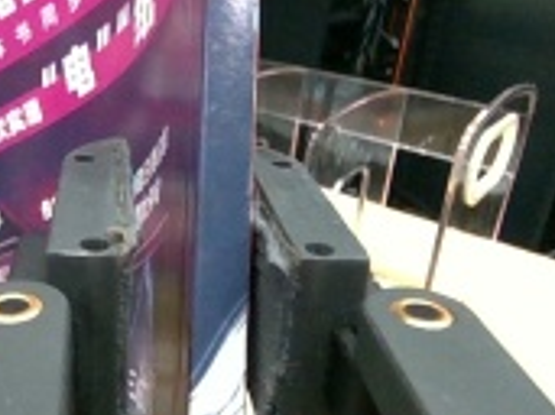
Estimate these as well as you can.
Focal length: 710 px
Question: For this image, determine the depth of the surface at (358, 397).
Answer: Approx. 3.0 in

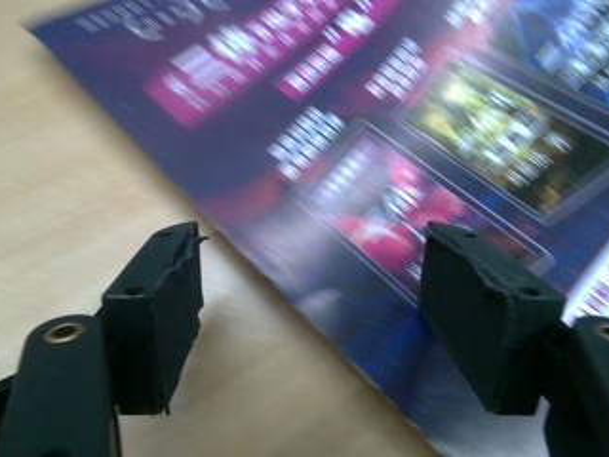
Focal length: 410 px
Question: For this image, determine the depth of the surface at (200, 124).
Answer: Approx. 5.7 in

